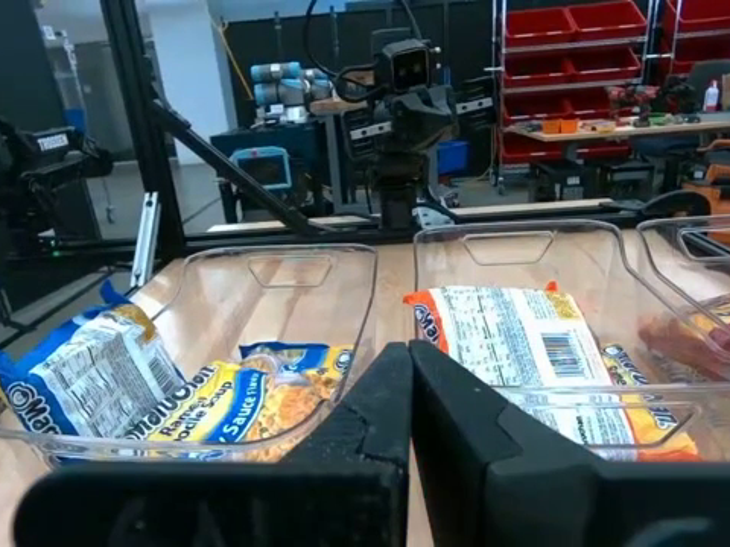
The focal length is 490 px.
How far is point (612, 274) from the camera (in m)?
0.581
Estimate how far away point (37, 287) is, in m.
3.157
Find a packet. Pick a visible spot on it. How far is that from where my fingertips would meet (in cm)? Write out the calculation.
Where the fingertips would meet: pixel (403, 359), depth ≈ 10.9 cm
Packet: pixel (92, 379), depth ≈ 26.6 cm
Forward = object depth - fingertip depth = 26.6 - 10.9 = 15.7 cm
Right of the fingertips ≈ -15.4 cm
Down from the fingertips ≈ 3.8 cm
Total distance = √(forward² + right² + down²) = √(15.7² + (-15.4)² + 3.8²) = 22.3 cm
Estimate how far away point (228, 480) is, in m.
0.035
